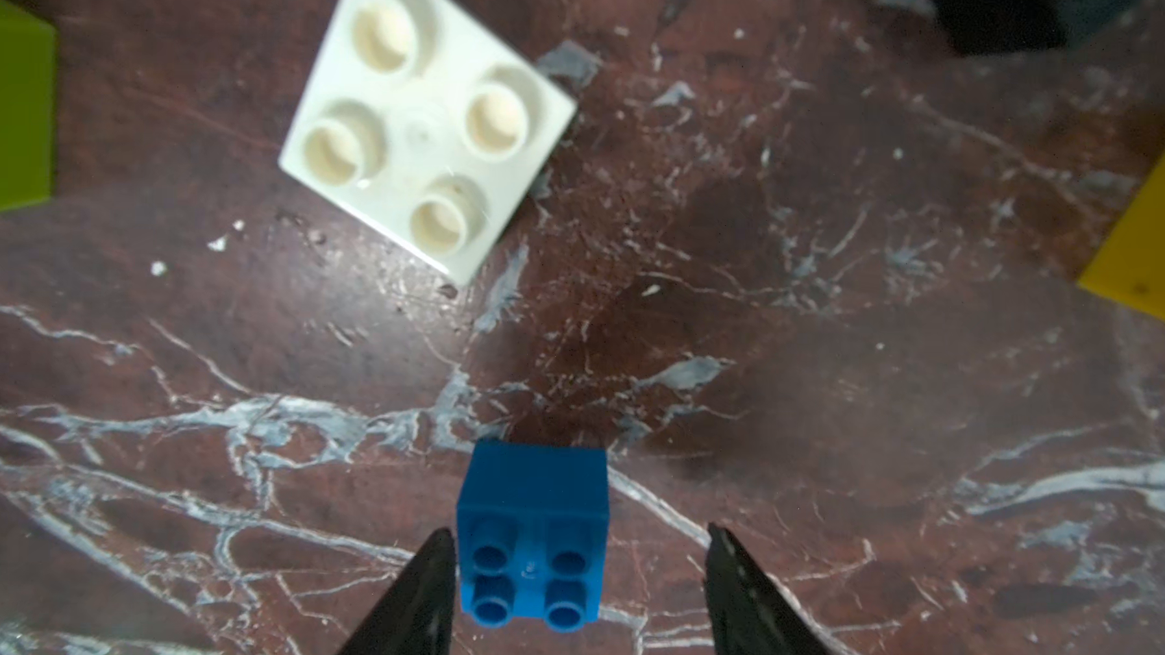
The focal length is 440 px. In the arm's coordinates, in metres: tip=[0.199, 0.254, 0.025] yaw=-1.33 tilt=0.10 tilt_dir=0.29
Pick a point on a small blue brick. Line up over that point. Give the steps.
Small blue brick: pixel (532, 539)
Where the gripper would land: (582, 548)
Offset right in the picture ≈ -0.010 m
Offset up in the picture ≈ 0.005 m
Picture right, in the arm's axes = (cos(yaw), sin(yaw)) = (cos(-1.33), sin(-1.33)) = (0.238, -0.971)
Picture up, in the arm's axes = (-sin(yaw), cos(yaw)) = (0.971, 0.238)
Move = offset right * picture right + offset up * picture up = -0.010 * (0.238, -0.971) + 0.005 * (0.971, 0.238) = (0.002, 0.011) m
Target = tip + move = (0.199, 0.254) + (0.002, 0.011) = (0.201, 0.265) m
Length of the move = sqrt(0.002^2 + 0.011^2) = 0.011 m
Already lined up (within 0.02 m)? 0.011 < 0.02, so yes
